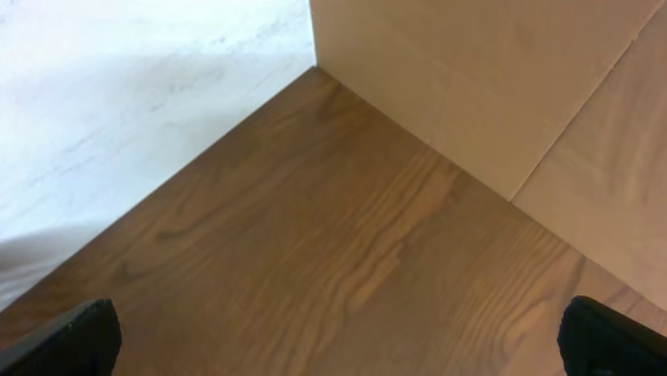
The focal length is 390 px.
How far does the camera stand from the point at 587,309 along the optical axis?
0.09 metres

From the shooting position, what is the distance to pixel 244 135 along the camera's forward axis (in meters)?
0.66

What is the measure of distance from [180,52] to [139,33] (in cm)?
5.9

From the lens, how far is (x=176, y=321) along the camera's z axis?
0.52m

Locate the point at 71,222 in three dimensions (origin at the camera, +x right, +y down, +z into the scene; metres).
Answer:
(-0.358, 0.048, 0.540)

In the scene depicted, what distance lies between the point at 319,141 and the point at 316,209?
0.406 ft

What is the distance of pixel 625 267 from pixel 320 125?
18.97 inches

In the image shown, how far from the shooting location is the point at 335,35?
23.92 inches

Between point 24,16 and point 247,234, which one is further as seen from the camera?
point 247,234

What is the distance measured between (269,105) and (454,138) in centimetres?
32.1

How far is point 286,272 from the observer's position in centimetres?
54.4

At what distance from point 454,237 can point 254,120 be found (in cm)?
37.8

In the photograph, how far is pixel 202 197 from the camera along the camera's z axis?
23.89 inches

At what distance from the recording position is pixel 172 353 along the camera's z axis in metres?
0.50

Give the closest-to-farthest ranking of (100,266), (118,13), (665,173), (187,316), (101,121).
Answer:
(665,173) < (118,13) < (101,121) < (187,316) < (100,266)

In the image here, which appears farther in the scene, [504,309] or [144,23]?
[504,309]

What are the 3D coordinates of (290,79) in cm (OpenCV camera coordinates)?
(-7.5, -19.3, 69.9)

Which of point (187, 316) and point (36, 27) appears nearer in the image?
point (36, 27)

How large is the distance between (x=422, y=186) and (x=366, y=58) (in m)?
0.21

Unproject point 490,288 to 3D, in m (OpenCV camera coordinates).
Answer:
(0.211, 0.136, 0.515)

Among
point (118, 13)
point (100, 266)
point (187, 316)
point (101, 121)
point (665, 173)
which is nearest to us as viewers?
point (665, 173)

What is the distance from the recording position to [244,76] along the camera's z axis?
61.0cm

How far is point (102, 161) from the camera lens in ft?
1.70
